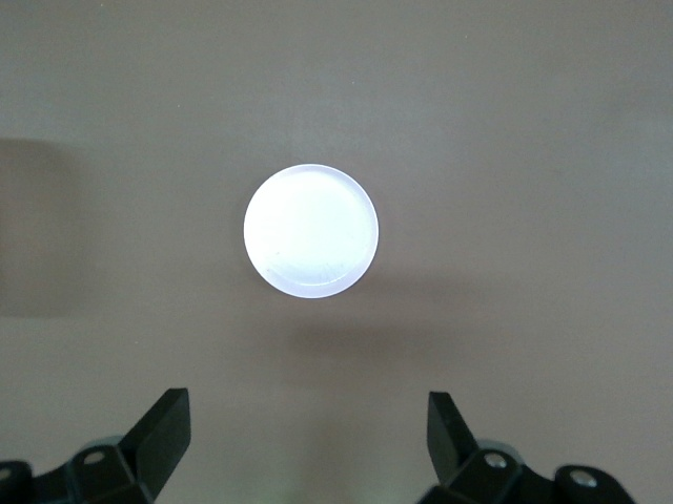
is the white plate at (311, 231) left of the jaws
Yes or no?
yes
Would the hand remain short of the white plate following a 70 cm forward move along its axis? Yes or no?
no
